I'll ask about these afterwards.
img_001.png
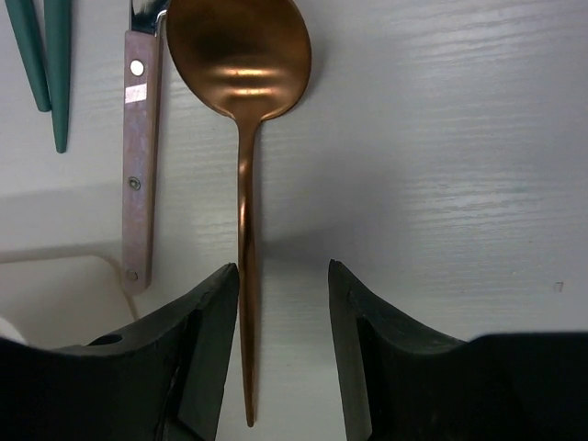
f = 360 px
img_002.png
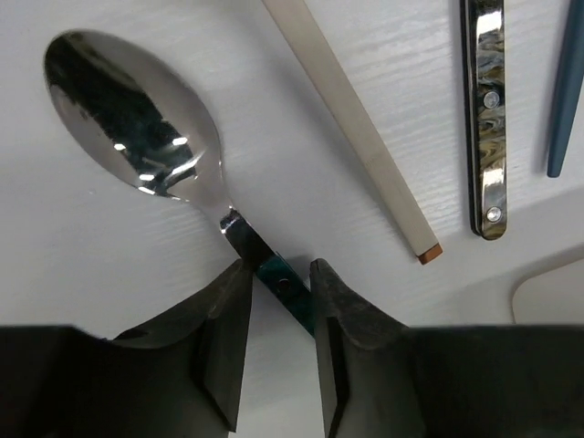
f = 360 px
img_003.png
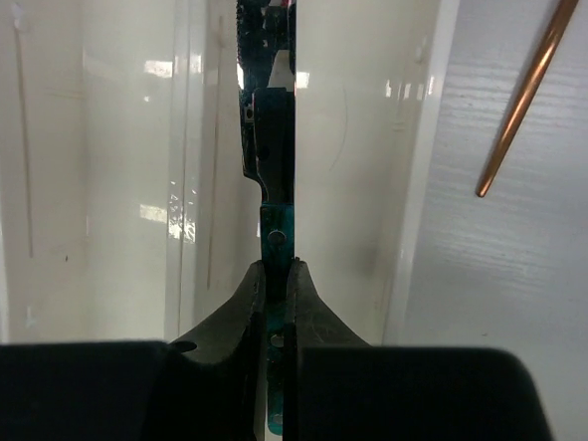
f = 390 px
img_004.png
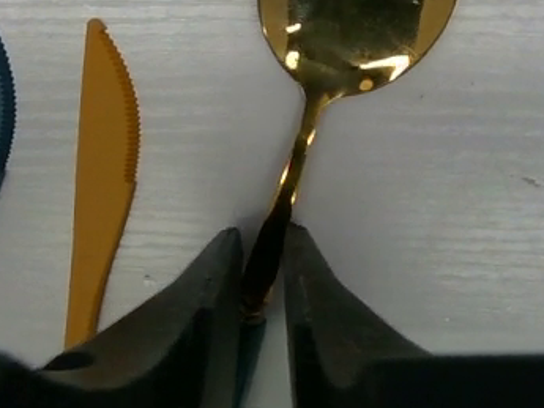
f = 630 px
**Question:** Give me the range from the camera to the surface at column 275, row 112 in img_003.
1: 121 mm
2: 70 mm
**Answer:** 1

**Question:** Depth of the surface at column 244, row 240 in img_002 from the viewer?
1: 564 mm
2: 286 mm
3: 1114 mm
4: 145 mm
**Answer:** 4

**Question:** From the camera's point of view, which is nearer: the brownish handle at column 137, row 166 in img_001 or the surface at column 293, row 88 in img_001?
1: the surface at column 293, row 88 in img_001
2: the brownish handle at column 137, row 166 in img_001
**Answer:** 1

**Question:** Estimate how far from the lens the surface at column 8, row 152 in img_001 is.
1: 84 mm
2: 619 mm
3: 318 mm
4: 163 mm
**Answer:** 4

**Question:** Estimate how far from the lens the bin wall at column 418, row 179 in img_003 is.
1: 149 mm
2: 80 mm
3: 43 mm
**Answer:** 1

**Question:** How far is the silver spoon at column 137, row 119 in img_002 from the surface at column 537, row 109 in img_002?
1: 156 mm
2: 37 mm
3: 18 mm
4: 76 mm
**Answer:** 1

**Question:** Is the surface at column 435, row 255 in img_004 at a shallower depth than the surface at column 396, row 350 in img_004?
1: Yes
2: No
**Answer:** 2

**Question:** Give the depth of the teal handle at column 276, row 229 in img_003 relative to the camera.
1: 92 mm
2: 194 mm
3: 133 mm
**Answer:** 3

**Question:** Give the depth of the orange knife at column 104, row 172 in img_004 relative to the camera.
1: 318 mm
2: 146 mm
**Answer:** 2

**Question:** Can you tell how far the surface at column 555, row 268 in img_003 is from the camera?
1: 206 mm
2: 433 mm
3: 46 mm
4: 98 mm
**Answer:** 1

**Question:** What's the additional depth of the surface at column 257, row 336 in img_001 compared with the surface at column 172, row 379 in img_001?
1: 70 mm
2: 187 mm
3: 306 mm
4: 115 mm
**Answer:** 4

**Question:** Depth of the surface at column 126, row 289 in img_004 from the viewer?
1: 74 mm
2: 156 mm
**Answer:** 2

